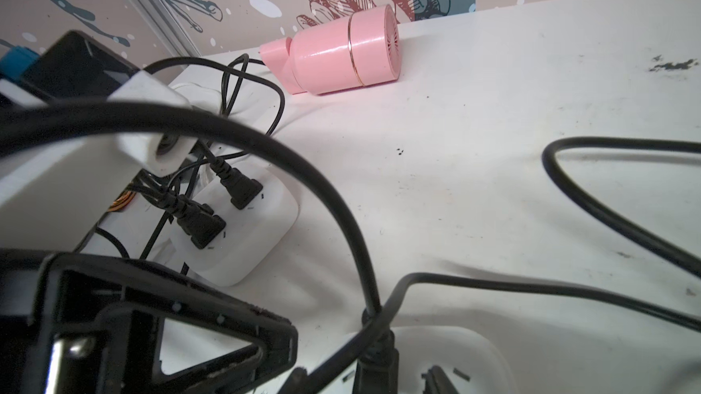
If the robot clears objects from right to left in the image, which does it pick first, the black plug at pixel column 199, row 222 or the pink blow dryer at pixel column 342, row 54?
the pink blow dryer

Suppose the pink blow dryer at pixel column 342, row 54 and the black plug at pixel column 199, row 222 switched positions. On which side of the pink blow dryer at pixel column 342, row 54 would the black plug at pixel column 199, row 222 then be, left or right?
right

